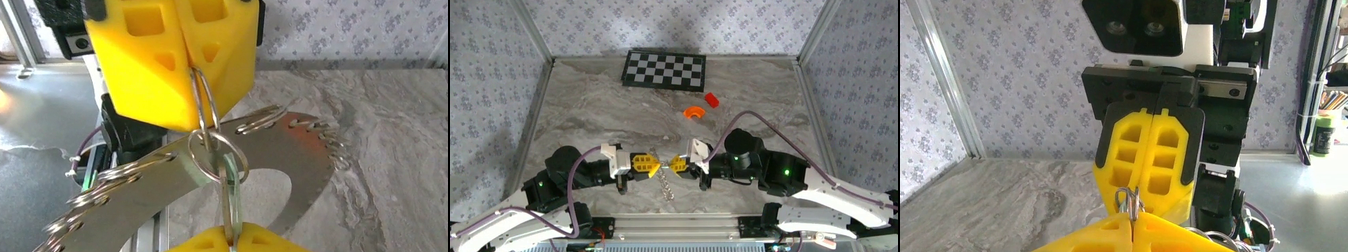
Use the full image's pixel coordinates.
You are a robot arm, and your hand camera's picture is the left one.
What's the hand-relative offset to the curved metal strip @ (295,145) in metres?

0.025 m right, 0.013 m up and 0.037 m forward to reach the curved metal strip @ (295,145).

